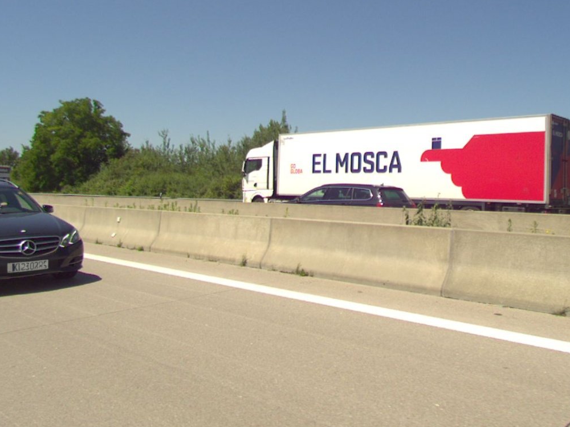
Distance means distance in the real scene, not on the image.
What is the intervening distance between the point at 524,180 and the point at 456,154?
2785mm

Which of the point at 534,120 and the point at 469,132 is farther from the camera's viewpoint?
the point at 469,132

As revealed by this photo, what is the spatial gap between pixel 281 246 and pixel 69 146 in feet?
235

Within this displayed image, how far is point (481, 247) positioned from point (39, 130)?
82899mm

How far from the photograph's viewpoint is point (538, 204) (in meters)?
17.7

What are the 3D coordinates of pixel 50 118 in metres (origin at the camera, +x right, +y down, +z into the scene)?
(-30.87, -12.38, 78.52)

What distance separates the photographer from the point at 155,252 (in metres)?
11.8

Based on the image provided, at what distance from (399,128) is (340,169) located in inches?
139

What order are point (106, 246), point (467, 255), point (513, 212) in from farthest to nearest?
1. point (106, 246)
2. point (513, 212)
3. point (467, 255)

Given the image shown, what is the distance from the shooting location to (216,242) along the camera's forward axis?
34.9 ft

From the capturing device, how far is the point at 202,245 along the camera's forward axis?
429 inches

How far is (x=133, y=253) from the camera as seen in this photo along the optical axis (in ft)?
39.9

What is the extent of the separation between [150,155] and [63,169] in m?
15.5

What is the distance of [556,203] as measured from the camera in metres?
17.7

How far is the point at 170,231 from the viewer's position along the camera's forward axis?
1181cm

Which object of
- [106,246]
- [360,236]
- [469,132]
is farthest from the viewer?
[469,132]

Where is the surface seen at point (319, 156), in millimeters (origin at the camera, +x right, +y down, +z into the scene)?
(1605, -2512, 25665)

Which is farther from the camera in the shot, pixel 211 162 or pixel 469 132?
pixel 211 162

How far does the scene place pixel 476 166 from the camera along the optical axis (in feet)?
65.1

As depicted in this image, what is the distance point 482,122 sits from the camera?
19581mm

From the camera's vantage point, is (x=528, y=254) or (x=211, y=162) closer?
(x=528, y=254)

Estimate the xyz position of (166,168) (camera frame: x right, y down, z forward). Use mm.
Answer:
(-12827, -4942, 64132)

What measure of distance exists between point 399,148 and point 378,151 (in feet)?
3.47
